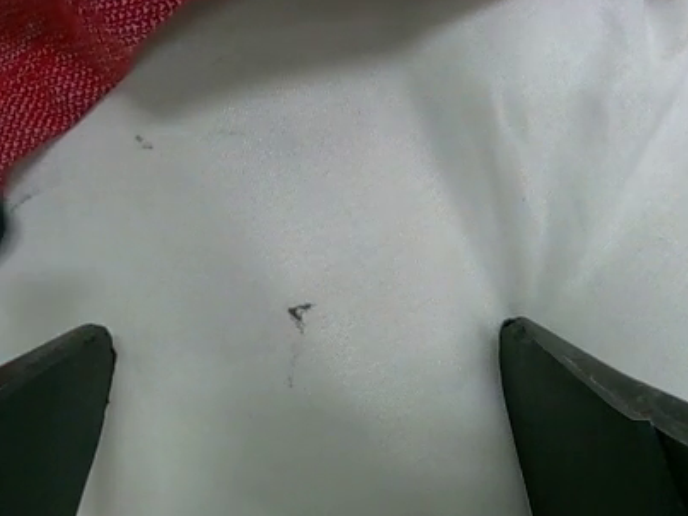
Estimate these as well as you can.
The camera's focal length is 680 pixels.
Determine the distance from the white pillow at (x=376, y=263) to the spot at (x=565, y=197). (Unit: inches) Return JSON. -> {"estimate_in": 1.8}
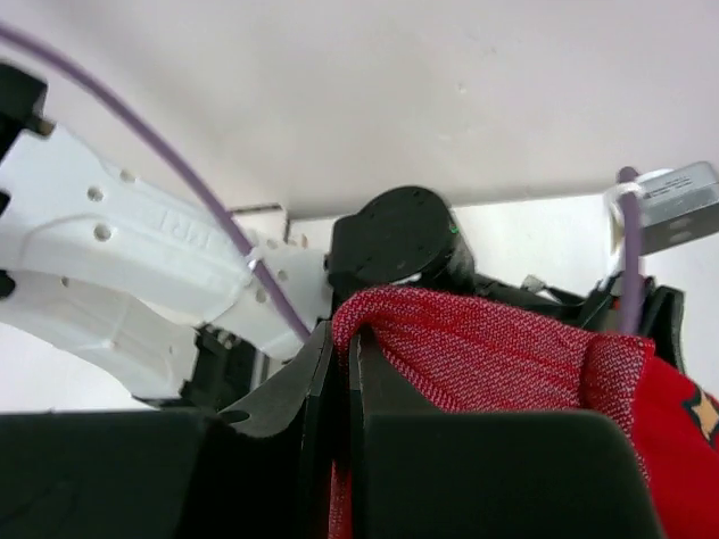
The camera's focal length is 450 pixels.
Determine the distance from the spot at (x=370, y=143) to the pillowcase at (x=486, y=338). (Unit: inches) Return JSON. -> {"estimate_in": 18.4}
